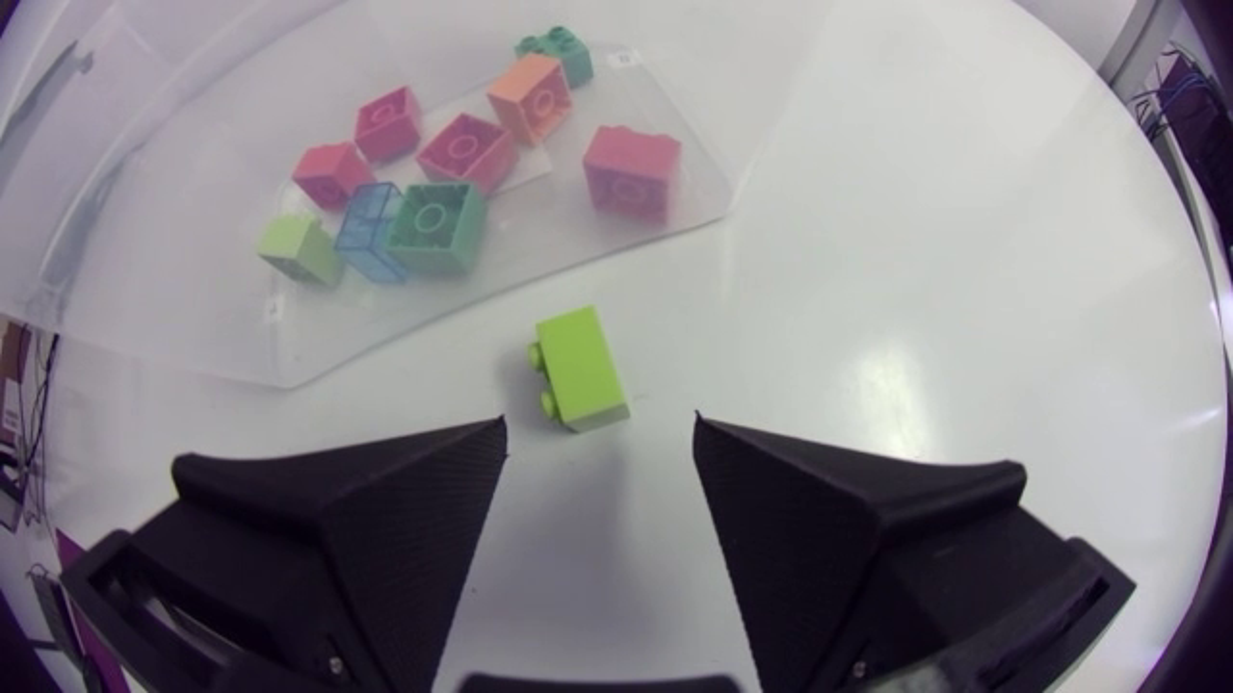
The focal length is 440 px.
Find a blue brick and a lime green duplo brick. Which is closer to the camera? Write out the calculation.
Blue brick: pixel (374, 205), depth ~ 16.0 cm
Lime green duplo brick: pixel (584, 397), depth ~ 12.1 cm
Compare the depths: 12.1 < 16.0
Closer to the camera: lime green duplo brick
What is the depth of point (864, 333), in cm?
14.7
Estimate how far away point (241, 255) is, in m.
0.203
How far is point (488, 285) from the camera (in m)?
0.170
